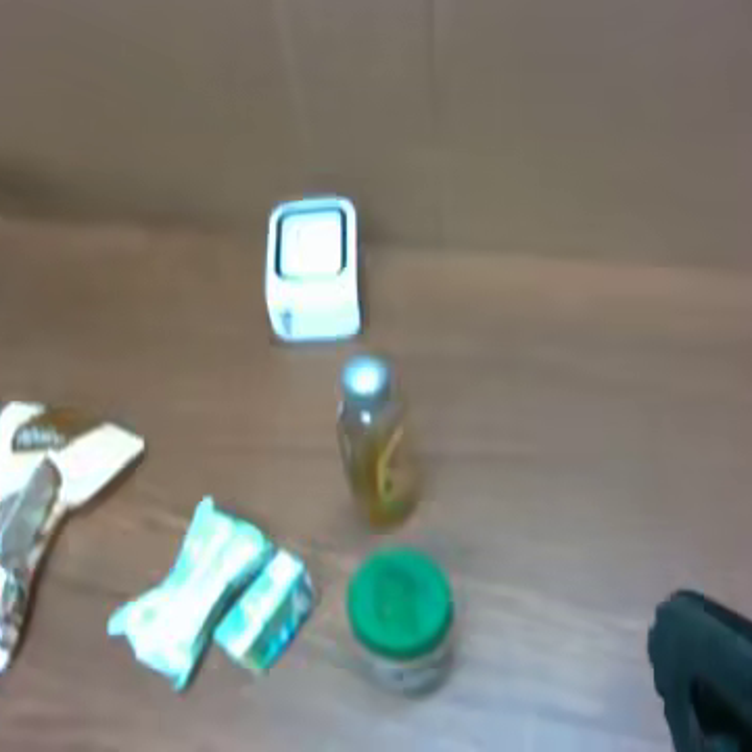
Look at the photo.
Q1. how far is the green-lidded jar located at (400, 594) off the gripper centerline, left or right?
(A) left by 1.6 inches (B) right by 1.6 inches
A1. (B) right by 1.6 inches

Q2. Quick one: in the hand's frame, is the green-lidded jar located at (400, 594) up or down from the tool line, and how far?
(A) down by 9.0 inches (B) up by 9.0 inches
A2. (A) down by 9.0 inches

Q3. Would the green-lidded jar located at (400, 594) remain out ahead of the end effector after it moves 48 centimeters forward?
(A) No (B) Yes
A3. (A) No

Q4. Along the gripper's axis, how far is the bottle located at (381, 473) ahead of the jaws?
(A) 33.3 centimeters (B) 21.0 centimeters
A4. (A) 33.3 centimeters

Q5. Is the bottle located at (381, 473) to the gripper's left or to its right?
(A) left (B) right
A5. (B) right

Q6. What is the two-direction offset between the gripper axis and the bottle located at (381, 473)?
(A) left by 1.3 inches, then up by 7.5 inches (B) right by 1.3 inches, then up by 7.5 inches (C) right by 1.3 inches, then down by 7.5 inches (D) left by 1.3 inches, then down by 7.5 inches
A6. (C) right by 1.3 inches, then down by 7.5 inches

